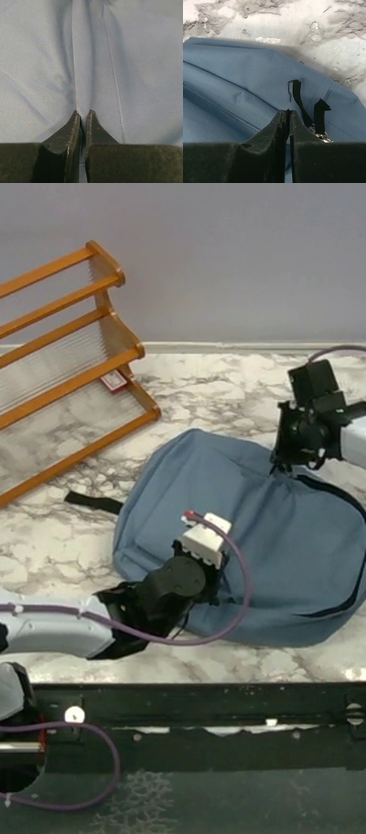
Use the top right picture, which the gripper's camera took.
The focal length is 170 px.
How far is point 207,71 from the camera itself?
21.4 centimetres

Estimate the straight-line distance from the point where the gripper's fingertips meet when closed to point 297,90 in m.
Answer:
0.042

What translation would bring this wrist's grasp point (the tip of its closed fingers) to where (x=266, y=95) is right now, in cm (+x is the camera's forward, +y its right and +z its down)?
(4.9, -2.1, -1.5)

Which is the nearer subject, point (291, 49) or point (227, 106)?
point (291, 49)

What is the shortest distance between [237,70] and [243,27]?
2.14 inches

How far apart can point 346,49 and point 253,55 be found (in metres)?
0.104

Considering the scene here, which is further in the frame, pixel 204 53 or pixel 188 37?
pixel 188 37

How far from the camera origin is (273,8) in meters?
0.188

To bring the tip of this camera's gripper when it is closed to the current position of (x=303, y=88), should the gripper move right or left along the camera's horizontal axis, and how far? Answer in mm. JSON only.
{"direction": "right", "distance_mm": 20}

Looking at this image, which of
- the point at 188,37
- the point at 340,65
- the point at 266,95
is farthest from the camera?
the point at 188,37

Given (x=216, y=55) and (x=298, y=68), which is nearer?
(x=298, y=68)

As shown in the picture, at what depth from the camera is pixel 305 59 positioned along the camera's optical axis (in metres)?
0.191

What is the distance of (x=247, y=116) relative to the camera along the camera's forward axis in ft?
0.681

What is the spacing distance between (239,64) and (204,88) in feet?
0.189

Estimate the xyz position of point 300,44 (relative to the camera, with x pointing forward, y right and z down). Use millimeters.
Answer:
(188, 30, -54)

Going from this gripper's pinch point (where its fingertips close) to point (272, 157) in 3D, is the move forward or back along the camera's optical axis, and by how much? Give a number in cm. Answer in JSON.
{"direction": "back", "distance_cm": 9.3}

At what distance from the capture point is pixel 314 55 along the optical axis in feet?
0.609

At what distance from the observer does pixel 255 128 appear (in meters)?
0.208

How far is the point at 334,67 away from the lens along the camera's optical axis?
181mm

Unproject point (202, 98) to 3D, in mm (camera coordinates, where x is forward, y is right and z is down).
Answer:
(221, -90, 8)

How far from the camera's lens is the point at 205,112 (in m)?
0.209

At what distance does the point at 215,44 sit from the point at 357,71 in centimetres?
18.1

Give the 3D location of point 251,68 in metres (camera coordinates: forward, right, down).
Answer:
(0.197, -0.026, -0.027)

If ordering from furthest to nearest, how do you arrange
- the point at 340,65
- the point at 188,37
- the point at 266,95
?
1. the point at 188,37
2. the point at 266,95
3. the point at 340,65

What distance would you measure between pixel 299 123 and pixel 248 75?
112 millimetres

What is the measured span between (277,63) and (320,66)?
0.049m

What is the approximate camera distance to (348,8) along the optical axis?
16.0 cm
